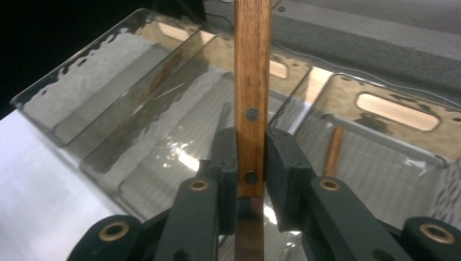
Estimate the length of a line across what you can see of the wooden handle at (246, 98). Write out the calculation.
Real size ≈ 1.1 cm
Edges: (235, 98), (266, 98)
Size in pixels = 266 − 235 = 31 px
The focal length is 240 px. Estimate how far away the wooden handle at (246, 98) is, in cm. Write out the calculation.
Distance = focal length × real size / size in pixels = 240 × 1.1 / 31 = 8.5 cm
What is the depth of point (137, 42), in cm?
46.3
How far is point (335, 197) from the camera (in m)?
0.062
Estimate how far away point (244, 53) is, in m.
0.082
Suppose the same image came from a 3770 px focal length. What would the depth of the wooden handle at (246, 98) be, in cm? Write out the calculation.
Distance = focal length × real size / size in pixels = 3770 × 1.1 / 31 = 133.8 cm
